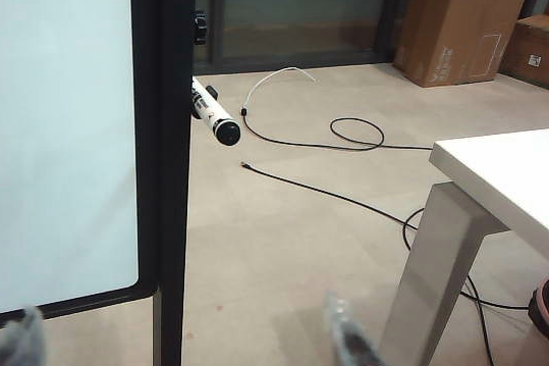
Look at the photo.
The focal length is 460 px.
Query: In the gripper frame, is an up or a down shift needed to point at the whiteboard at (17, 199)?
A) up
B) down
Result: B)
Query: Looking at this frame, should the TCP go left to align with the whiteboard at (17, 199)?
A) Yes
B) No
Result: A)
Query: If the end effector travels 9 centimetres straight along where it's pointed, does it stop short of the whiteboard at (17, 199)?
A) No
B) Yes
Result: B)
